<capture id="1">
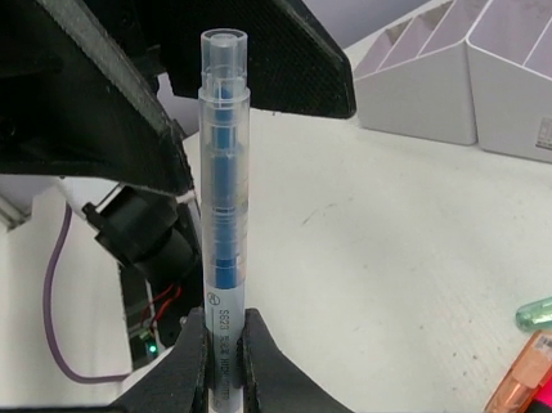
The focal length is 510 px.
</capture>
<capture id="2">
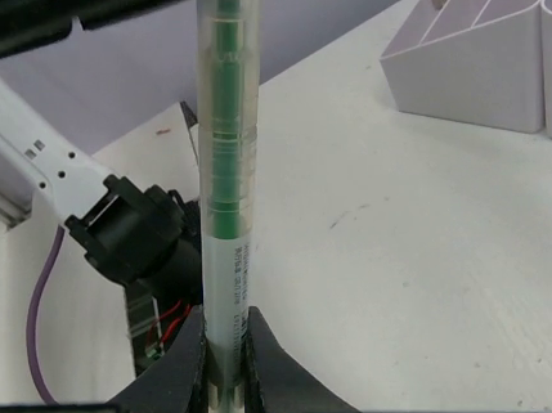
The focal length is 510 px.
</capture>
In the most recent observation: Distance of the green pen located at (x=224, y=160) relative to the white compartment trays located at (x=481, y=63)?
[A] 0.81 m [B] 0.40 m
[B]
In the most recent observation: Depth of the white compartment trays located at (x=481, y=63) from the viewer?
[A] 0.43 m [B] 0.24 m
[A]
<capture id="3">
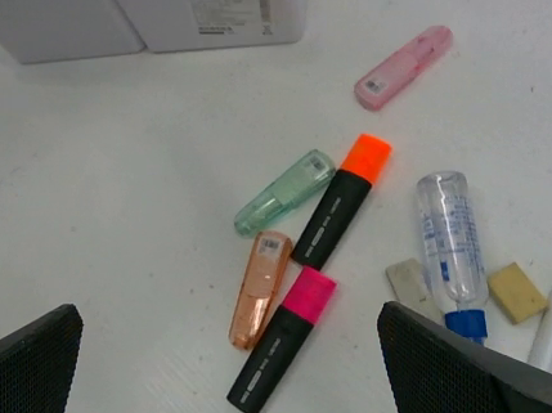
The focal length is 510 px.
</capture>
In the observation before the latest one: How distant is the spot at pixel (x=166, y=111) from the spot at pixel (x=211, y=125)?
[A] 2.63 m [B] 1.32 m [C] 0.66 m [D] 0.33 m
[C]
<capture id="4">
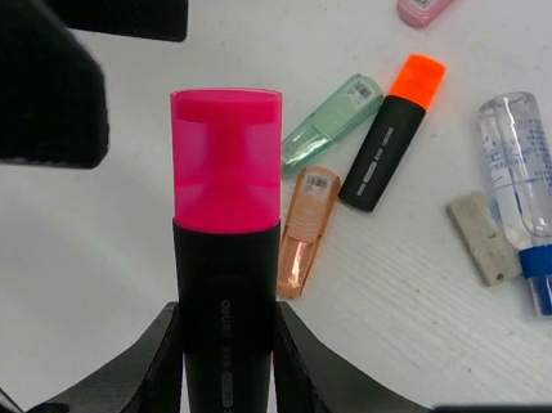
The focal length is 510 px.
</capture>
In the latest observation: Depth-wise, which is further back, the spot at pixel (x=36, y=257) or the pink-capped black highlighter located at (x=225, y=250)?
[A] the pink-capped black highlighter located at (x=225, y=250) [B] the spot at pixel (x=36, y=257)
[B]
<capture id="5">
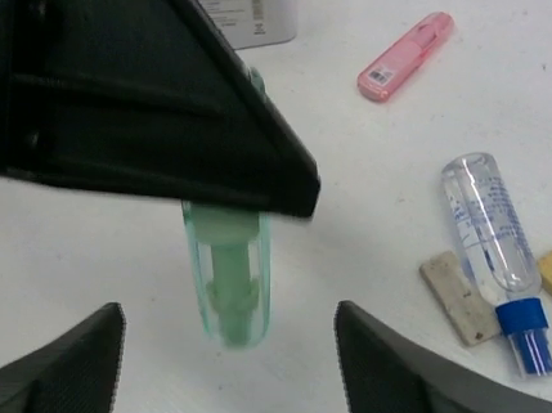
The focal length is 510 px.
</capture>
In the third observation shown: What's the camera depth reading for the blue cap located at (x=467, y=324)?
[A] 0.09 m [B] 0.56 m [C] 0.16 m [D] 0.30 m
[D]
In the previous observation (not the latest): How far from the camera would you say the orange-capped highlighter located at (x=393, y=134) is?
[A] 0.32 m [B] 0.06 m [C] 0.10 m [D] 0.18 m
[A]
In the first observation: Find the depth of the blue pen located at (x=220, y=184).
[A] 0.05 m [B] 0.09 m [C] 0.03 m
[B]
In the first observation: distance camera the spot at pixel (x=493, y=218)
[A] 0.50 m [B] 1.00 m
[A]
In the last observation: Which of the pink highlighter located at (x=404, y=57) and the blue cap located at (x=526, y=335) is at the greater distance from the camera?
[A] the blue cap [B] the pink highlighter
[B]
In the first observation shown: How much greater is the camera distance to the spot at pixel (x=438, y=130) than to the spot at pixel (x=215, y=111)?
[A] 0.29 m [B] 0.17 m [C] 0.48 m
[C]
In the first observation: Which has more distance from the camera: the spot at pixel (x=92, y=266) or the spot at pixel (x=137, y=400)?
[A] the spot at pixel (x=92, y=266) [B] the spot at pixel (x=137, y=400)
[A]
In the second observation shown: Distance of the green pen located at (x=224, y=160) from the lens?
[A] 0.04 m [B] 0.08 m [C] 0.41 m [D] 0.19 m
[B]
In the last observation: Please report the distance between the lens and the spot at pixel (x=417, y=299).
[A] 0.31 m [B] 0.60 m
[A]
